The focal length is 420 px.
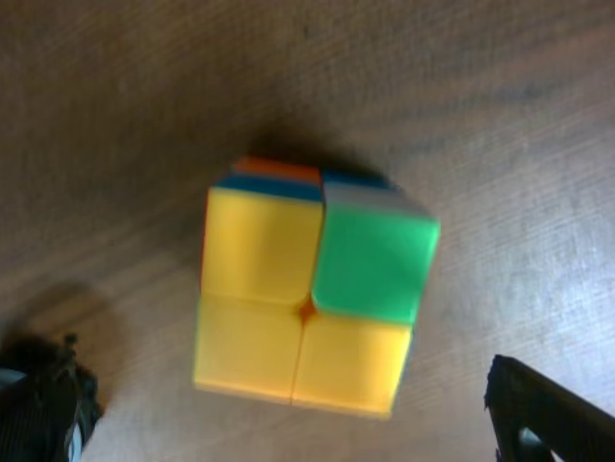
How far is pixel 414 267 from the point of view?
0.092 meters

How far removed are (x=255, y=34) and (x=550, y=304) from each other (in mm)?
133

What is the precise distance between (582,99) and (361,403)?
11.0cm

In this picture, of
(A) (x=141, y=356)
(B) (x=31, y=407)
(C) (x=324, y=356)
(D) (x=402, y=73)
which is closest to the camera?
(B) (x=31, y=407)

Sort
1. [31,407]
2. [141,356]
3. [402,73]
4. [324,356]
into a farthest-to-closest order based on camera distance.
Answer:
[141,356], [402,73], [324,356], [31,407]

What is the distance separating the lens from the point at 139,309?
151 millimetres

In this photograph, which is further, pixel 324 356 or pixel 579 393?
pixel 579 393

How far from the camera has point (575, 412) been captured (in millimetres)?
73

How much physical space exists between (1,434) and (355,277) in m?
0.072

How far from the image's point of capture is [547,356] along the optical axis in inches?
6.06

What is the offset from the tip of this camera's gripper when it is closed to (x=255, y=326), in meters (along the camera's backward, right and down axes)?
(-0.001, -0.004, -0.012)

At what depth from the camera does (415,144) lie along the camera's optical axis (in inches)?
5.29

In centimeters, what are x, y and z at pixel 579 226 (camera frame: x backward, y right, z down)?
(-14.1, 8.8, -0.1)

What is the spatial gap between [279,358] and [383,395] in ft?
0.087

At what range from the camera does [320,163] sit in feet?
0.446

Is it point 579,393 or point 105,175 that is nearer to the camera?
point 105,175

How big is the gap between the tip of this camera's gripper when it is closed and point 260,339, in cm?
1.0

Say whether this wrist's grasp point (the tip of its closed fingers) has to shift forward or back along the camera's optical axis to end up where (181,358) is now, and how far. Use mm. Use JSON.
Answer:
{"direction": "forward", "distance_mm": 61}

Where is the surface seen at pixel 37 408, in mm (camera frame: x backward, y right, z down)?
(-76, -52, 34)

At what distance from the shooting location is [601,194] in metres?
0.139

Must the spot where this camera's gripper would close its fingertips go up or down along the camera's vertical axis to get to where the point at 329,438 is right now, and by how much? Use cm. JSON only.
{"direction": "down", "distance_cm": 4.7}

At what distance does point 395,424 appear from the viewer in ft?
0.534

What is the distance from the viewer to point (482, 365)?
0.510 ft

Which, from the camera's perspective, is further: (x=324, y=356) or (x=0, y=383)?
(x=0, y=383)

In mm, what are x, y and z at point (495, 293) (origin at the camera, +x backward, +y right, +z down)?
(-148, 64, 21)

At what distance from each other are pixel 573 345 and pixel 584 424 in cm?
9.6
